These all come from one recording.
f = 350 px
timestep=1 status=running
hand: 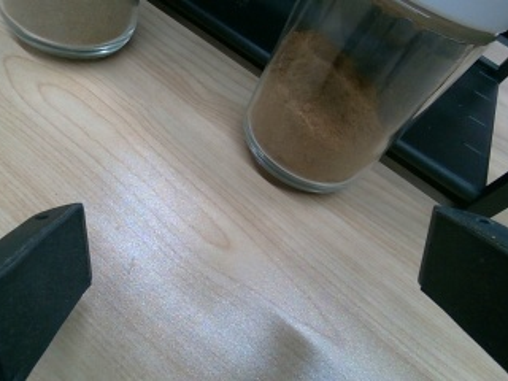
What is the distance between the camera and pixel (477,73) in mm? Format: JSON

{"result_mm": 297}

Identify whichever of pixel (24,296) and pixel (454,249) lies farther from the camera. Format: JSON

{"result": "pixel (454,249)"}

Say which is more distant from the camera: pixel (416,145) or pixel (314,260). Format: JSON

{"result": "pixel (416,145)"}

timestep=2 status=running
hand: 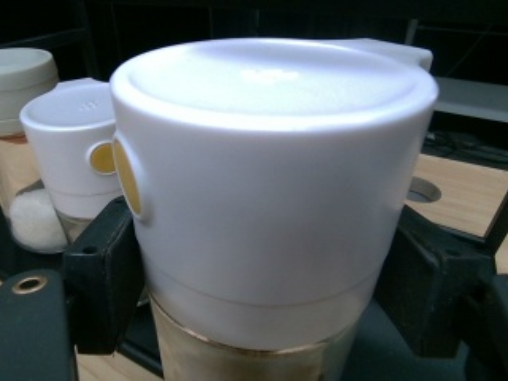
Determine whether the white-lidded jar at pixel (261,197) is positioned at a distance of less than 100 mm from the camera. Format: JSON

{"result": true}

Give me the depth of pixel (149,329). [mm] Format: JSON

{"result_mm": 203}

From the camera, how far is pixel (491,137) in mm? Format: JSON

{"result_mm": 1800}

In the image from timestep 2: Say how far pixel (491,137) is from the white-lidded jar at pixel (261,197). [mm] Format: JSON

{"result_mm": 2123}

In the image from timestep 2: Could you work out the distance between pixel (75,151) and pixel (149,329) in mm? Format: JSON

{"result_mm": 119}

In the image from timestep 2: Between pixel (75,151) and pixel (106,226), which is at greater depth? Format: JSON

{"result": "pixel (75,151)"}

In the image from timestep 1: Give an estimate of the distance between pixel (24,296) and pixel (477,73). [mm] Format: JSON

{"result_mm": 346}

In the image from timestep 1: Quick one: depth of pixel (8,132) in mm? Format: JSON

{"result_mm": 118}

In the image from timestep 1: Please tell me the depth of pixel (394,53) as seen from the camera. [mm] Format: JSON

{"result_mm": 103}

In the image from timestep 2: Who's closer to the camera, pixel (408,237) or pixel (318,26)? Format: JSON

{"result": "pixel (408,237)"}

